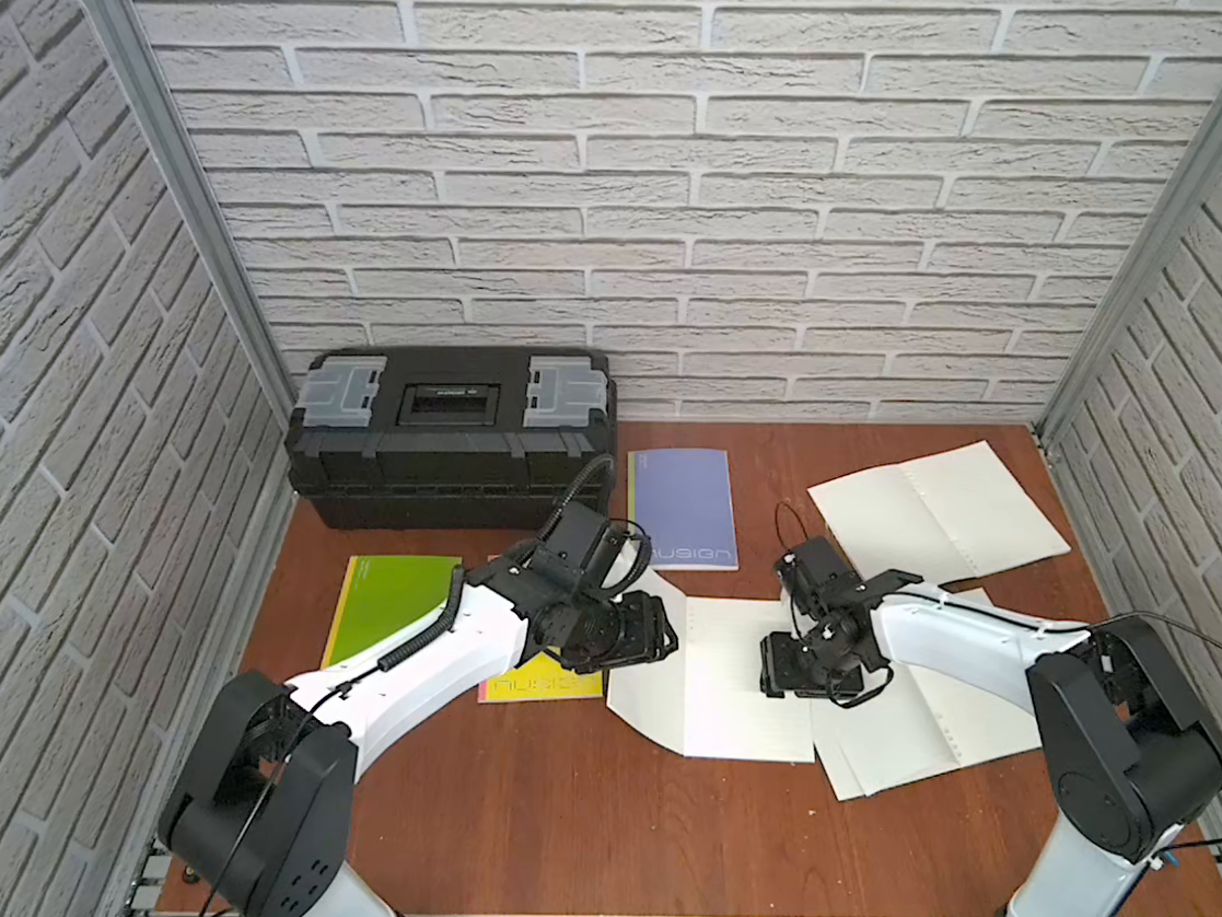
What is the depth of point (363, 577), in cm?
104.2
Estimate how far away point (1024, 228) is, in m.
1.022
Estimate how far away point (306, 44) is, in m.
0.846
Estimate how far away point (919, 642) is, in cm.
64.3
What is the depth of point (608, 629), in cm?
74.9
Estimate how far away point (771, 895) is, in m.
0.813
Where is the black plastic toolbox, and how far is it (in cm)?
(391, 437), 97.2 cm
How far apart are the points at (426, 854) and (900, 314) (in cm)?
91.9
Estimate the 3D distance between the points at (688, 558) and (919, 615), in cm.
45.2
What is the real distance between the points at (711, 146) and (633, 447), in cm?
43.7
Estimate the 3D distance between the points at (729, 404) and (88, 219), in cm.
84.0
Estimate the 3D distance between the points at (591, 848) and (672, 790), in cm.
10.7
